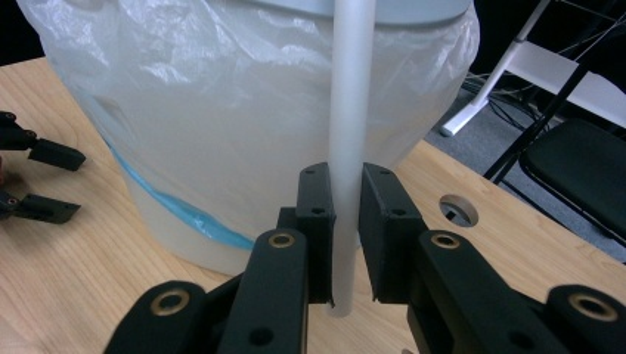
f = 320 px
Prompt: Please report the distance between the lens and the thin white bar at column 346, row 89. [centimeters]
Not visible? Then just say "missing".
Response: 8.8 centimetres

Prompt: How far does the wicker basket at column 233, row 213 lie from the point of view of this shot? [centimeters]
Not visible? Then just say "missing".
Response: missing

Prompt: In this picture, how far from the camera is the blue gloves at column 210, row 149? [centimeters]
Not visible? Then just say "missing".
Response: missing

